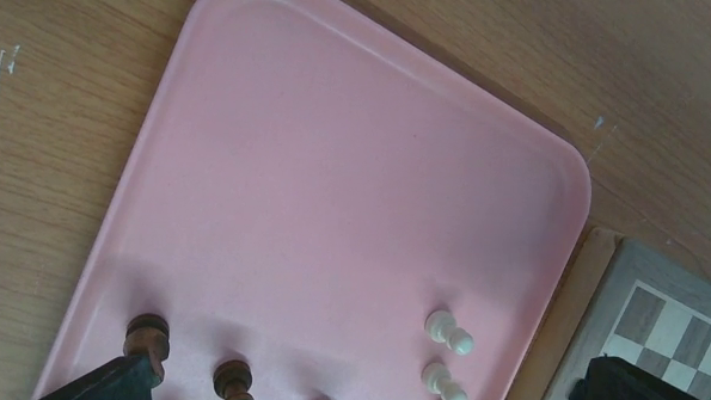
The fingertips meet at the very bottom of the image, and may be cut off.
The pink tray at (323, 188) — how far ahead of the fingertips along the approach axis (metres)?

Approx. 0.126 m.

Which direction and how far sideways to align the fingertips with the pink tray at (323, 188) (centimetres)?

2.0 cm to the left or so.

